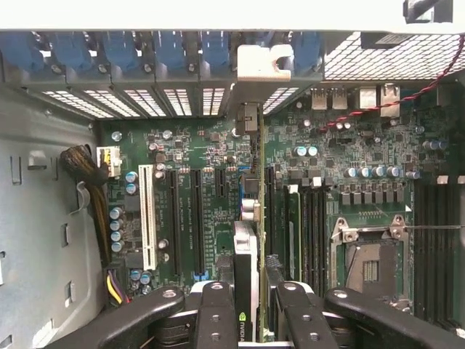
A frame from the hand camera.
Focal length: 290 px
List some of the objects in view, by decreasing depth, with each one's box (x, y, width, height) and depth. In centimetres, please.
1. green motherboard: [102, 96, 359, 216]; 25.8 cm
2. black cable bundle: [60, 145, 51, 122]; 17.0 cm

